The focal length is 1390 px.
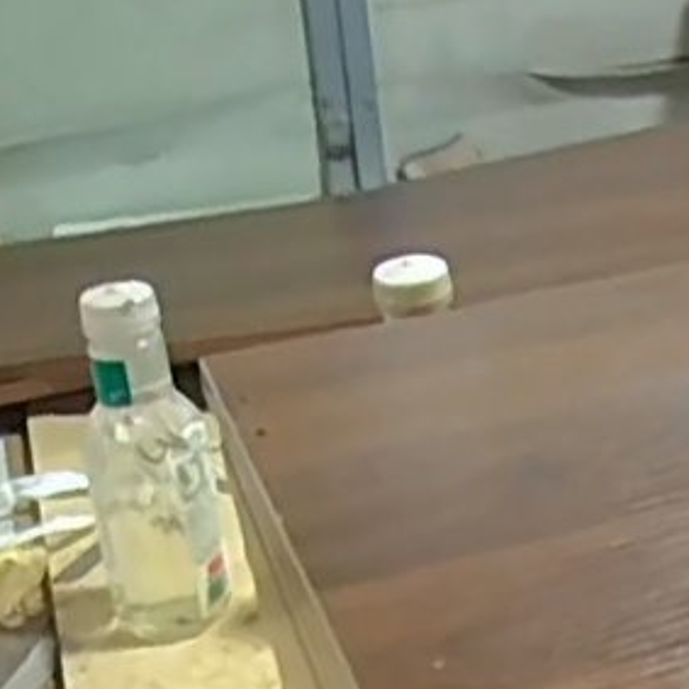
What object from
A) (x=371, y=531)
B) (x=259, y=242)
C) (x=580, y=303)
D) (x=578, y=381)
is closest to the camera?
(x=371, y=531)

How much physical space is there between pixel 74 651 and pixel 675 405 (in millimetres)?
461

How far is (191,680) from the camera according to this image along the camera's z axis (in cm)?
76.4

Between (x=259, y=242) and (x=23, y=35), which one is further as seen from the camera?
(x=23, y=35)

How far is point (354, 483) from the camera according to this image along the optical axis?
43.8cm

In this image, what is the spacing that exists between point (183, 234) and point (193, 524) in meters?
0.526

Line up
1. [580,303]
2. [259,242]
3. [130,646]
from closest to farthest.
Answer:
1. [580,303]
2. [130,646]
3. [259,242]

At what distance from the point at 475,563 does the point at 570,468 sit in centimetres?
6.3

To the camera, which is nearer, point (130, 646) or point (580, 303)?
point (580, 303)

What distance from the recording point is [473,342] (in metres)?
0.525

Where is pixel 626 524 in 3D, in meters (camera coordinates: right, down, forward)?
(0.081, 0.051, 0.392)

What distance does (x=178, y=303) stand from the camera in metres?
1.118

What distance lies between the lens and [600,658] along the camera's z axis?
336 millimetres

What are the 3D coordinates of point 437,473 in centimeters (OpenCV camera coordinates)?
(2.9, 4.1, 43.8)

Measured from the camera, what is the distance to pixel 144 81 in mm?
1483

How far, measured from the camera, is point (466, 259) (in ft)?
3.563

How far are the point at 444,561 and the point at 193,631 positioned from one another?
1.443ft

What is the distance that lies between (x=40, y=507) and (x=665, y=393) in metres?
0.609

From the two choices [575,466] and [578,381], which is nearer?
[575,466]

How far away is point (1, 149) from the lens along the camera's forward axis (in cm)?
148.8

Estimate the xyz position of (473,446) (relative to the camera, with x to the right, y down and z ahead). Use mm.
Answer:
(42, 34, 454)

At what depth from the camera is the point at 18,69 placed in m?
1.447

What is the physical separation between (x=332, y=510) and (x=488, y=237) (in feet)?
2.413
